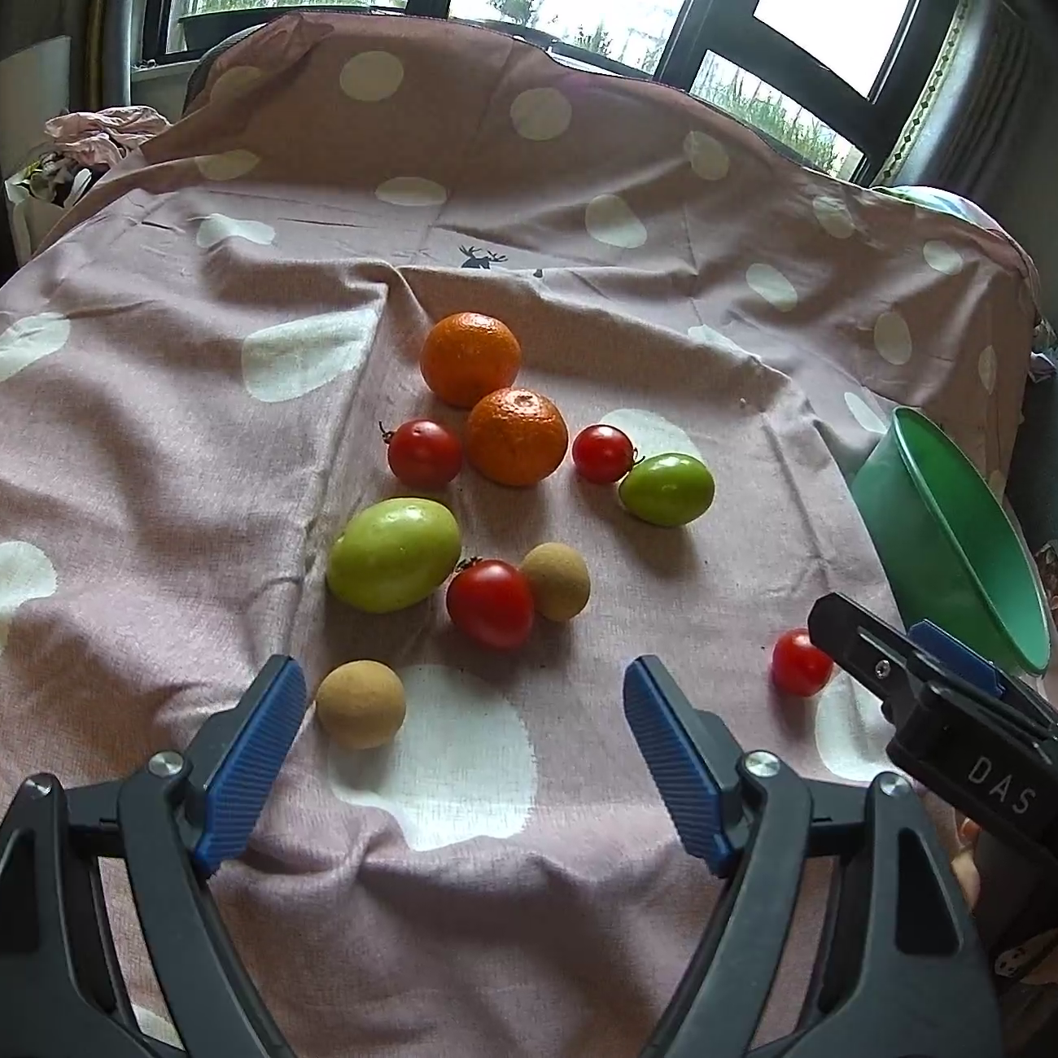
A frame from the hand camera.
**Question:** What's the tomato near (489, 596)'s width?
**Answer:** 0.028 m

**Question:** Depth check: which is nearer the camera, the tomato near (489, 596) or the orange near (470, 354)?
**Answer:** That would be the tomato.

